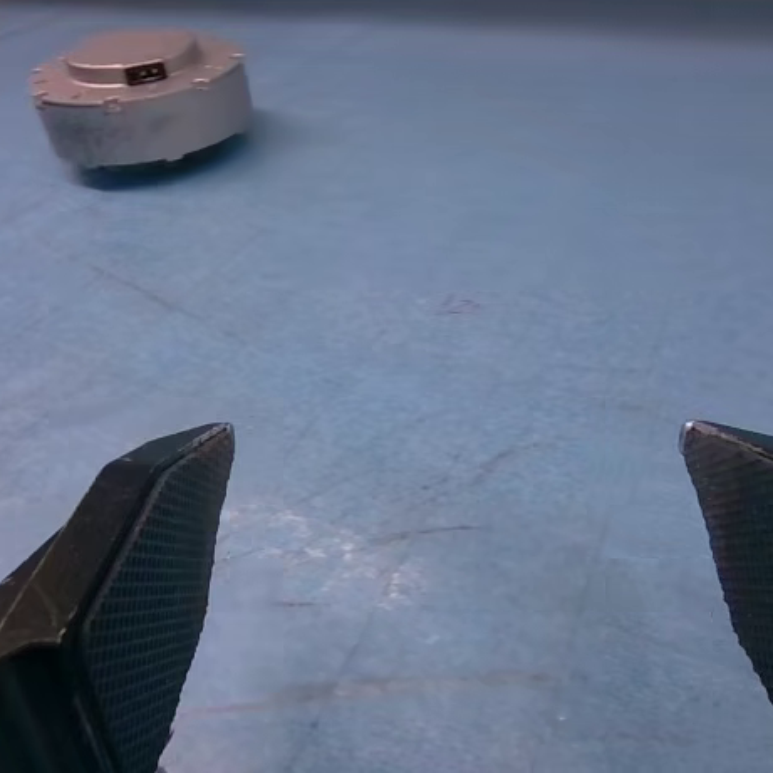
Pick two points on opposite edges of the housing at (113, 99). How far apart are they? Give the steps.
True span ~ 9.5 cm
Edges: (35, 107), (247, 86)
Apparent span = sqrt((247 - 35)**2 + (107 - 86)**2) = 213 px
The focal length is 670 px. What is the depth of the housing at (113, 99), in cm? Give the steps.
Depth = focal length * true span / apparent span = 670 * 9.5 / 213 = 29.9 cm
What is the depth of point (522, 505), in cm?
16.1
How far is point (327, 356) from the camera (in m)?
0.207
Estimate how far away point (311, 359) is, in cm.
20.7
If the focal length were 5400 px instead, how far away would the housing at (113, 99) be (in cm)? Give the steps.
Depth = focal length * true span / apparent span = 5400 * 9.5 / 213 = 240.8 cm
